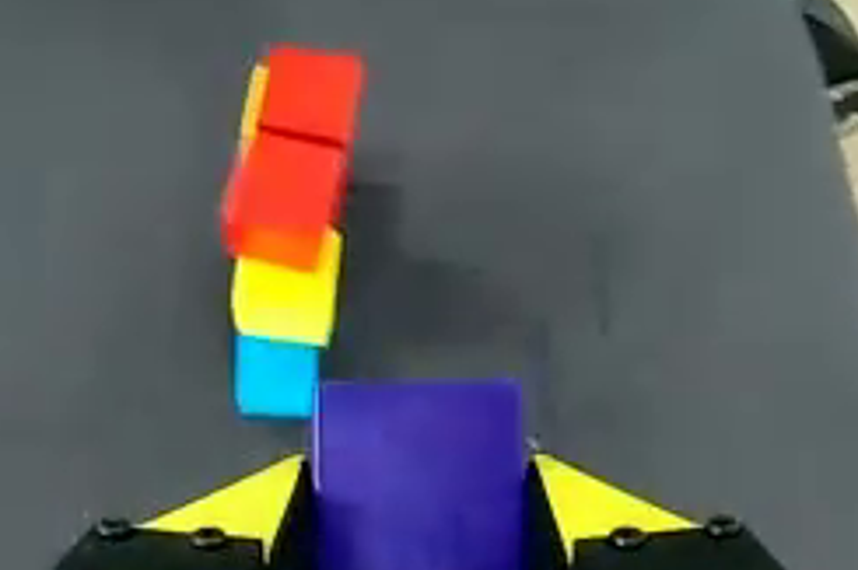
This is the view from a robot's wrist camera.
Counting sideways only, which of the yellow cube at pixel (278, 302) or the purple cube at pixel (418, 459) sits farther from the right side of the frame?
Answer:
The yellow cube
If a plate must go to the left of both the red cube at pixel (288, 180) and the purple cube at pixel (418, 459) in the image, which one must it go beside, the red cube at pixel (288, 180) or the purple cube at pixel (418, 459)?
Answer:
The red cube
With view-space z negative in front of the camera, would the purple cube at pixel (418, 459) or the yellow cube at pixel (278, 302) have a z of greater magnitude? Answer the yellow cube at pixel (278, 302) or the purple cube at pixel (418, 459).
Answer:
The yellow cube
If an ultrasonic sensor beside the lens pinged both, which echo would return first: the yellow cube at pixel (278, 302) or the purple cube at pixel (418, 459)?
Answer:
The purple cube
